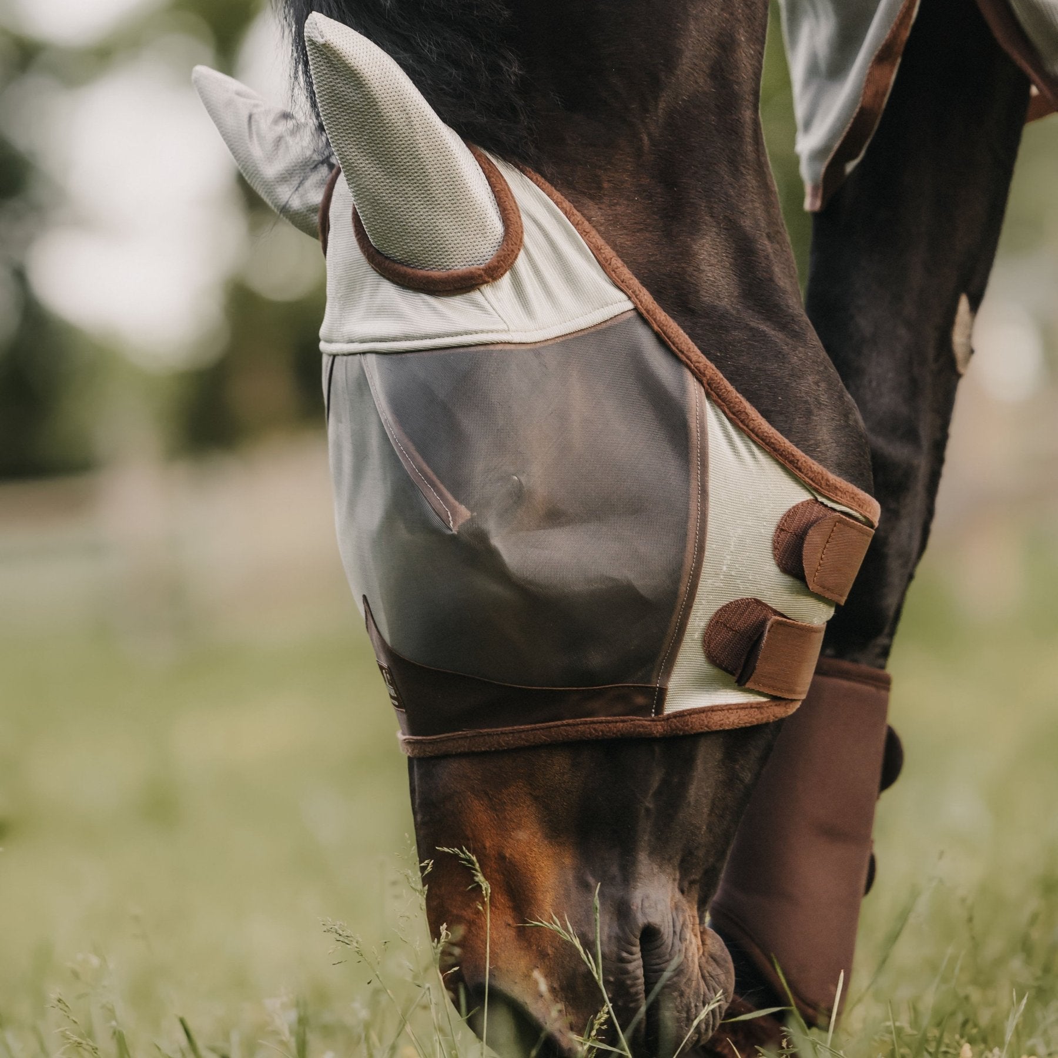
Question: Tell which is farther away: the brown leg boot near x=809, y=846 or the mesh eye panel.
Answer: Of the brown leg boot near x=809, y=846 and the mesh eye panel, the camera is farther from the brown leg boot.

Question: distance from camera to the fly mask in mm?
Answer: From the lens, the fly mask is about 1085 millimetres away.

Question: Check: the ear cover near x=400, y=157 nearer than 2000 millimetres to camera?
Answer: yes

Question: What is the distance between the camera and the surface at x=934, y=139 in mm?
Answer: The distance from the camera to the surface at x=934, y=139 is 1328 millimetres.

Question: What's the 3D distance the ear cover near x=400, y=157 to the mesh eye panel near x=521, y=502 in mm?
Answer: Taking depth into account, the ear cover near x=400, y=157 and the mesh eye panel near x=521, y=502 are 207 millimetres apart.

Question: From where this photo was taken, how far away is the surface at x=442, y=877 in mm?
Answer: Looking through the camera, the surface at x=442, y=877 is about 1142 millimetres away.

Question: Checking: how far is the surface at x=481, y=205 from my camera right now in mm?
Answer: The surface at x=481, y=205 sits 1085 millimetres from the camera.

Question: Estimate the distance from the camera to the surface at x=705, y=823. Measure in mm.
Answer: The range from the camera to the surface at x=705, y=823 is 1182 millimetres.

